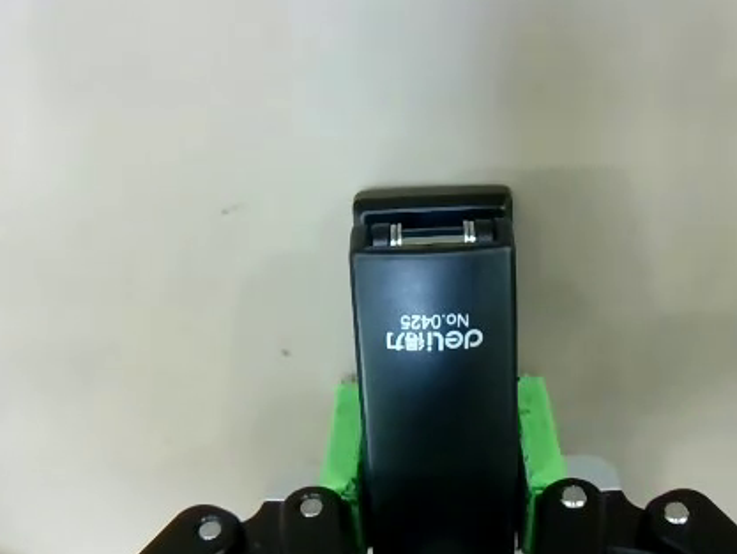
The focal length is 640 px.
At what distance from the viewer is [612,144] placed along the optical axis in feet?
0.41

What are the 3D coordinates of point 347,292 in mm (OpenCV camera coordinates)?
(-5, 4, 146)

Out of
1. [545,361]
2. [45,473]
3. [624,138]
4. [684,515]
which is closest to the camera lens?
[684,515]

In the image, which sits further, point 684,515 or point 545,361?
point 545,361

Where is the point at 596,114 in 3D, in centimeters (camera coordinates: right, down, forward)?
(4.6, -3.3, 12.2)

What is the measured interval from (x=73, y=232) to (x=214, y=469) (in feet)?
0.25

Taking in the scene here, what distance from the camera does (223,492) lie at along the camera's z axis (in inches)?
7.00

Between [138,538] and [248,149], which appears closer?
[248,149]

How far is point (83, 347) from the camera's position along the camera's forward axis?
0.16 meters

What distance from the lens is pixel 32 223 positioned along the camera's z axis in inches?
5.95

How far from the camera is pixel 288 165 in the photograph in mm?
136

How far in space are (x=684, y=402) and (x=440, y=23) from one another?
4.21 inches

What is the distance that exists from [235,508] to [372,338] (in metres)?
0.09

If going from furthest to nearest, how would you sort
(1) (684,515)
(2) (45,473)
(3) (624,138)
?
(2) (45,473) → (3) (624,138) → (1) (684,515)

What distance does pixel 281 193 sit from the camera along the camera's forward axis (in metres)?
0.14

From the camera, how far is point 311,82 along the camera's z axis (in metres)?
0.13

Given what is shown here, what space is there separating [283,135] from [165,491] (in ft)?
0.38

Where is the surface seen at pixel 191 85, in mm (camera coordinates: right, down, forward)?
(-38, -41, 131)

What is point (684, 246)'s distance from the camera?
13.0cm

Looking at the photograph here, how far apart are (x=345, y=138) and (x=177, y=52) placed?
0.136 feet

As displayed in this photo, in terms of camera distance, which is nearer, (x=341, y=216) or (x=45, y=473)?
(x=341, y=216)

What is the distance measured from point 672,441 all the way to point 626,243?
0.190 feet

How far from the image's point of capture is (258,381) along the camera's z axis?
0.16 meters
